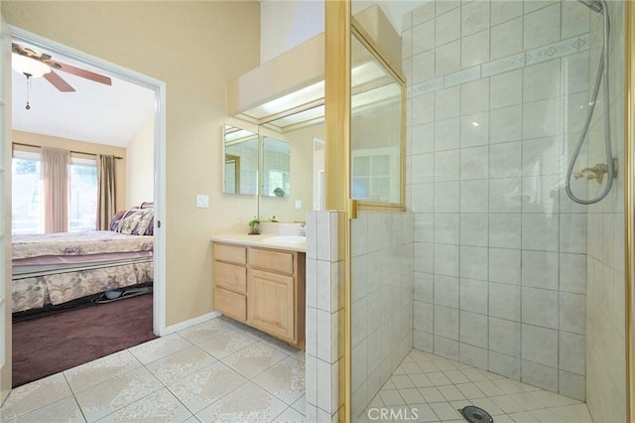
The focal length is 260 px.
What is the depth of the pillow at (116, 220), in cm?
434.4
